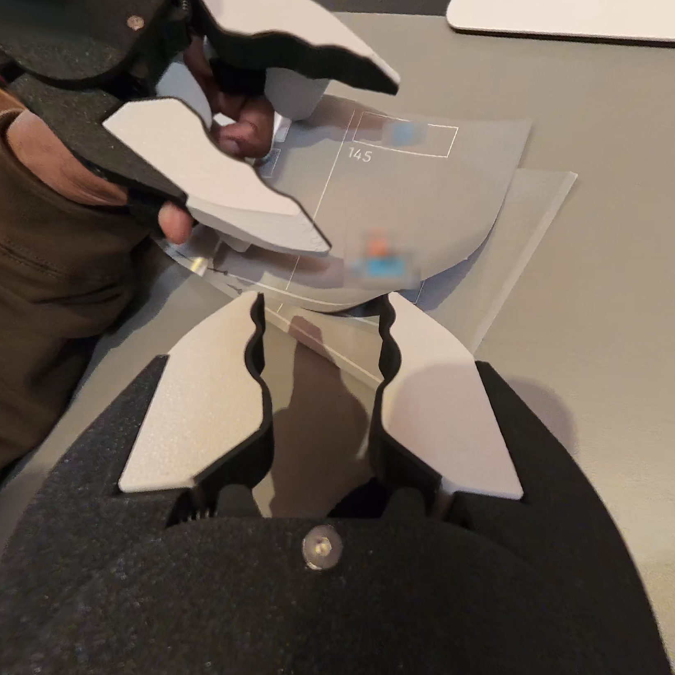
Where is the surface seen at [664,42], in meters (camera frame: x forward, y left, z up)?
(0.146, -0.145, 0.131)

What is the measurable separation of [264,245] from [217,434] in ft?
0.276

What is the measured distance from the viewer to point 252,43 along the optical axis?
0.430 feet

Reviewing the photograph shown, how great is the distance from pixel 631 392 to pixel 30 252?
0.305 m

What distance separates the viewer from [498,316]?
0.143 m

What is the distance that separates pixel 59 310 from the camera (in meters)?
0.237

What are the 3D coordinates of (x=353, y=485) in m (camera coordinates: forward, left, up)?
(0.150, -0.007, -0.064)

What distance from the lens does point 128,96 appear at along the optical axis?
12.5 cm

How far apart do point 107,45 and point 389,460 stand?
168 mm

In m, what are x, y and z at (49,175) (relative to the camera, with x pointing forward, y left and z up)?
(0.164, 0.153, 0.086)

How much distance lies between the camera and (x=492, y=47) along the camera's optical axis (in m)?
0.191

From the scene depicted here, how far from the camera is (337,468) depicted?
156 mm

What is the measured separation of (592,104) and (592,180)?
43mm

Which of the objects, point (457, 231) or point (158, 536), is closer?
point (158, 536)

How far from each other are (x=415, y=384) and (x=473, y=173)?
134mm

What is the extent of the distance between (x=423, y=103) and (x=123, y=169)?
18.2 centimetres

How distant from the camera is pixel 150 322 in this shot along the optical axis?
27.1 cm

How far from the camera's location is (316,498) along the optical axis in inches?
6.15

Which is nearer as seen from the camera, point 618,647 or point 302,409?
point 618,647

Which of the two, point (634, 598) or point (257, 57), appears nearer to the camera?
point (634, 598)

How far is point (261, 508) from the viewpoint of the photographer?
0.168m
